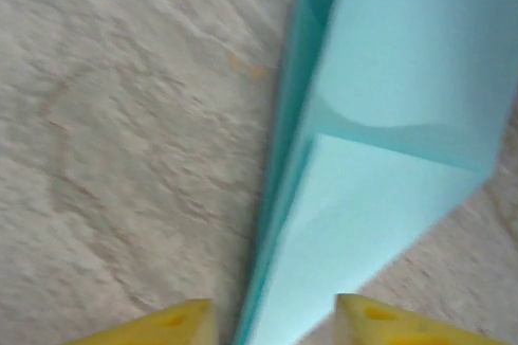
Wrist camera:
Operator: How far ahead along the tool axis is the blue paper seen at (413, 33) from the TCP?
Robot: approximately 7 cm
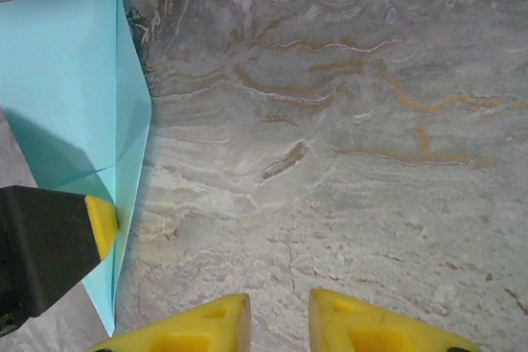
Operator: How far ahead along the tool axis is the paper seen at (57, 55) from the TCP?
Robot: approximately 18 cm
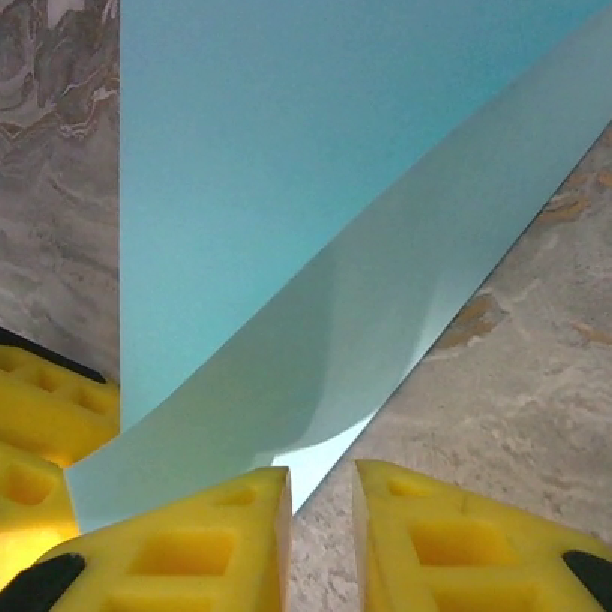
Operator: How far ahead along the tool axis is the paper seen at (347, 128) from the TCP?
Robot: approximately 4 cm
